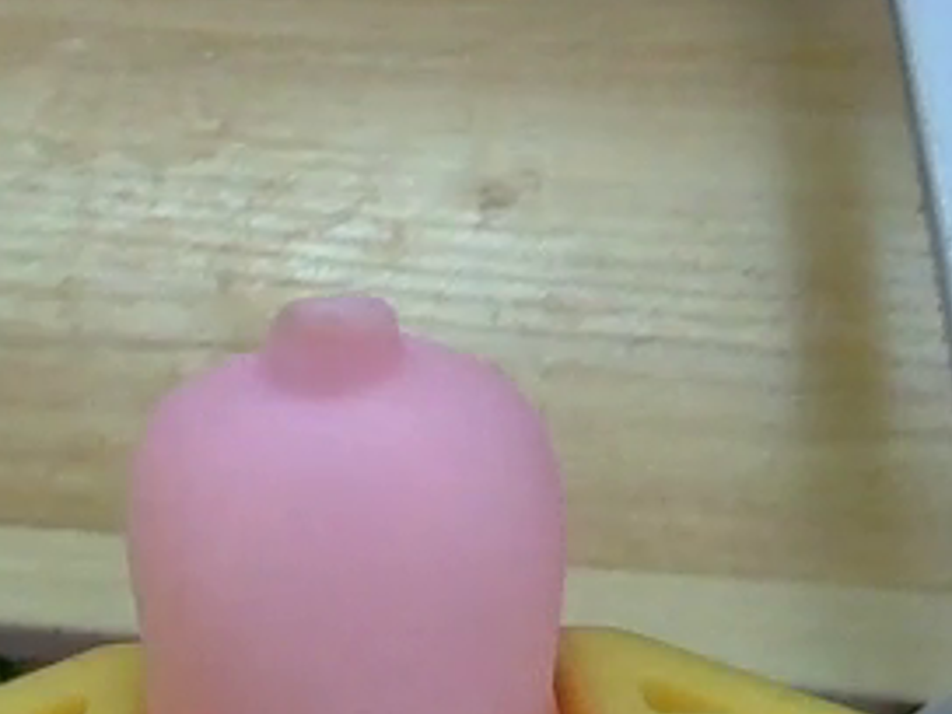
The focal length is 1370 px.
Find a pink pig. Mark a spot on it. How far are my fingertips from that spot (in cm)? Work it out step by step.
Where the fingertips would meet: at (363, 704), depth ≈ 9.3 cm
Pink pig: at (348, 491), depth ≈ 7.2 cm
Ahead = object depth − fingertip depth = 7.2 − 9.3 = -2.1 cm
Right of the fingertips ≈ -0.1 cm
Down from the fingertips ≈ -1.9 cm
Straight-line distance = √(ahead² + right² + down²) = √((-2.1)² + (-0.1)² + (-1.9)²) = 2.8 cm
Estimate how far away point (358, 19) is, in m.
0.174
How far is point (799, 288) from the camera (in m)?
0.152
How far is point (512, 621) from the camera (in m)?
0.075
